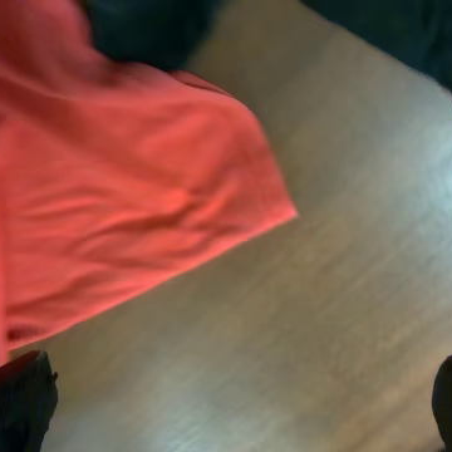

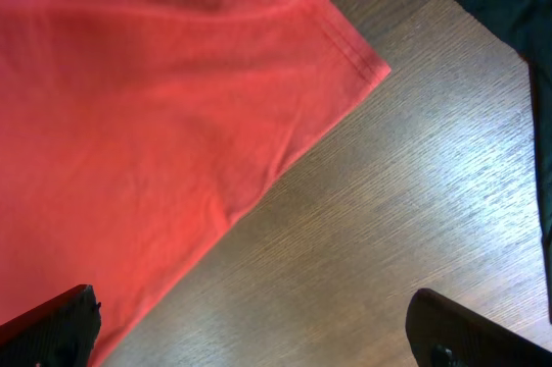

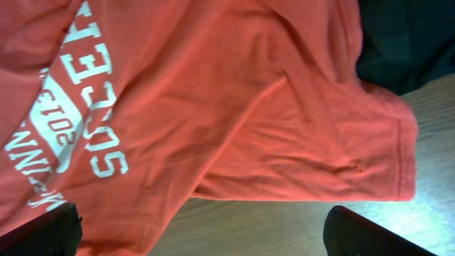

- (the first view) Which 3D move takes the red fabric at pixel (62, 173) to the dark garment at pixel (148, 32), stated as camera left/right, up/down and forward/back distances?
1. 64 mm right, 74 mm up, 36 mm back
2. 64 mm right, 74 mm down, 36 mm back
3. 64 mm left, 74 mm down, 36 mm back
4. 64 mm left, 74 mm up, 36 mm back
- 1
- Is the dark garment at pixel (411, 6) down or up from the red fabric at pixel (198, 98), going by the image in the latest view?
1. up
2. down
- 1
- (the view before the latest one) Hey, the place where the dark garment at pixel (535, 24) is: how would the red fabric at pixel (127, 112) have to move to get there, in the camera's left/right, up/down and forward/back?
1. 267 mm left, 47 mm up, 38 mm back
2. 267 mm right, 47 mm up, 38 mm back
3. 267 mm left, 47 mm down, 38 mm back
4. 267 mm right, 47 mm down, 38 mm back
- 2
